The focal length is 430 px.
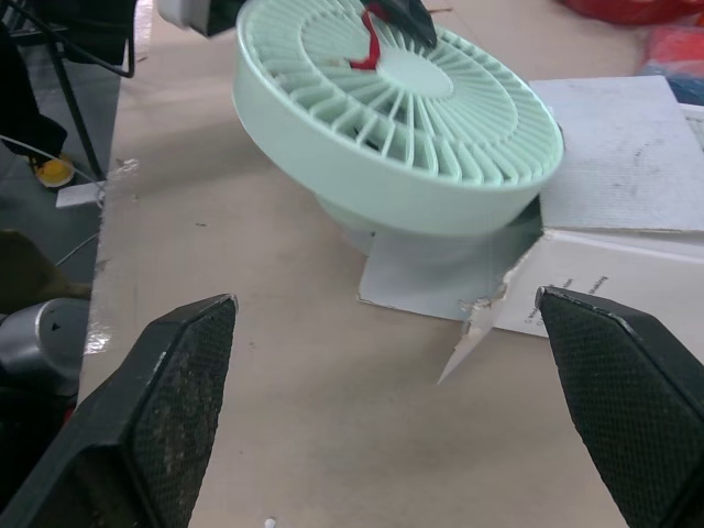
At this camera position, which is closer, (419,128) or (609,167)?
(419,128)

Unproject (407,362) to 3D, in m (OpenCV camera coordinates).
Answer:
(0.030, 0.053, 0.231)

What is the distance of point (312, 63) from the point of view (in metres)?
0.166

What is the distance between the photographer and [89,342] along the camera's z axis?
238mm

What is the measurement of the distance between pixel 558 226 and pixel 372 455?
13.3 centimetres

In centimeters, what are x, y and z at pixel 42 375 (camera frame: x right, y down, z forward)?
(-26.6, 9.7, 36.9)

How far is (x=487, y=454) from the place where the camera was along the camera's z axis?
0.202m

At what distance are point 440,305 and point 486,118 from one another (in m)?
0.107

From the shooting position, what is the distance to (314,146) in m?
0.141

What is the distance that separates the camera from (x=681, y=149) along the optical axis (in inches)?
8.02

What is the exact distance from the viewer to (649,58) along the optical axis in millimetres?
394

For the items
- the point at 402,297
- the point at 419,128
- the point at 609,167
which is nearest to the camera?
the point at 419,128

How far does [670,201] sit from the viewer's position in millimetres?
180

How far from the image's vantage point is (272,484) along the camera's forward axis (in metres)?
0.195

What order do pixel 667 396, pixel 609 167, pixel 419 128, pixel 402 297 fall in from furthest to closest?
1. pixel 402 297
2. pixel 609 167
3. pixel 419 128
4. pixel 667 396

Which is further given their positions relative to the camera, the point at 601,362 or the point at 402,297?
the point at 402,297

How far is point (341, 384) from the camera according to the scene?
224mm

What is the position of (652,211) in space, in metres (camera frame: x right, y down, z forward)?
(0.124, -0.021, 0.176)

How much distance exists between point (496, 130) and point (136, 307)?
214 millimetres

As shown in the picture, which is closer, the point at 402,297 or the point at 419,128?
the point at 419,128

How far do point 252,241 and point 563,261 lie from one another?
17.8 centimetres

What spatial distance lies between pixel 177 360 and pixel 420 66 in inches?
7.16

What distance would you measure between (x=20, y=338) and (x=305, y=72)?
0.361m
